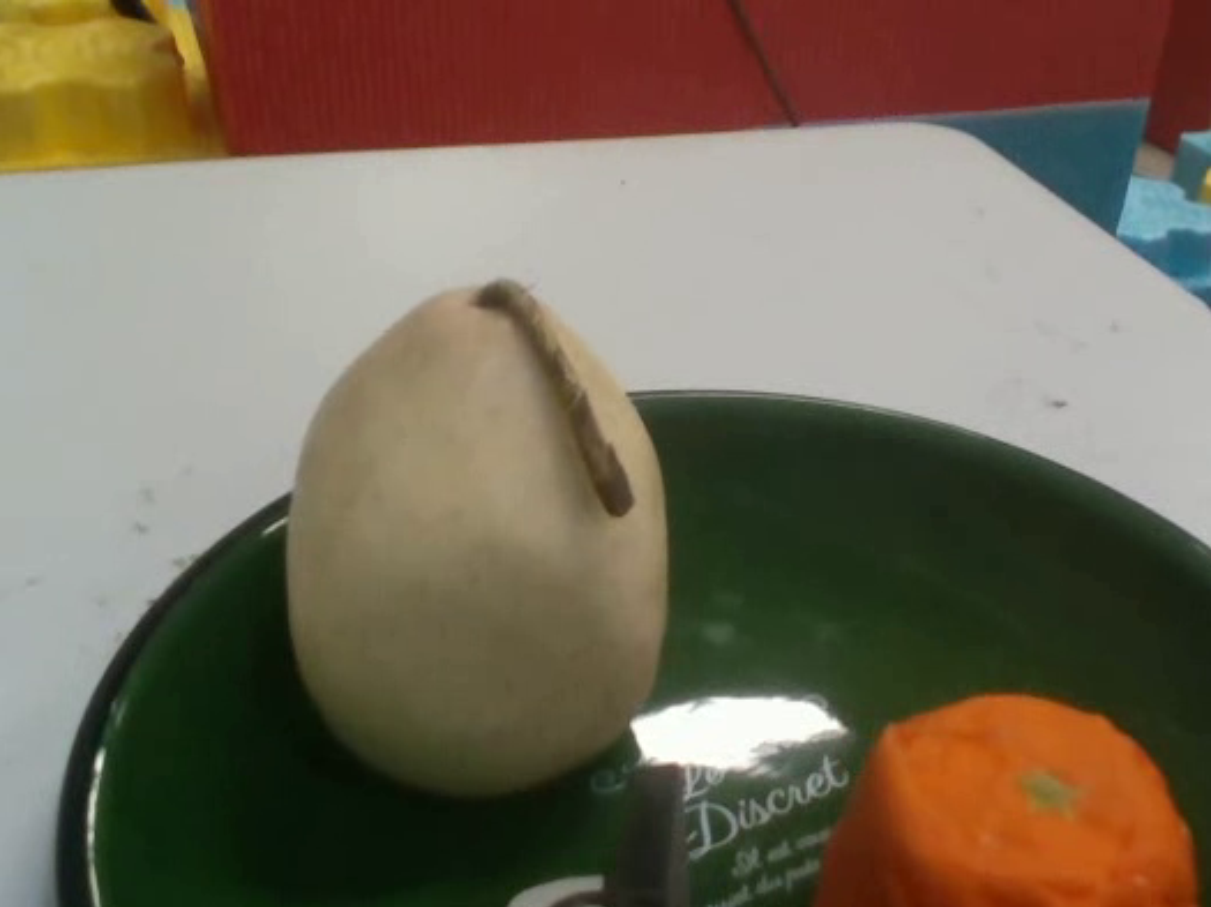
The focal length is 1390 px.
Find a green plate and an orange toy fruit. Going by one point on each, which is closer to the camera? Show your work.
Green plate: at (877, 566), depth: about 32.0 cm
Orange toy fruit: at (1011, 866), depth: about 19.1 cm
Comparison: 19.1 < 32.0
Answer: orange toy fruit
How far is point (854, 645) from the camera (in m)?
0.31
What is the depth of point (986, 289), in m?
0.47
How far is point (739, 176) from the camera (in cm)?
52.9
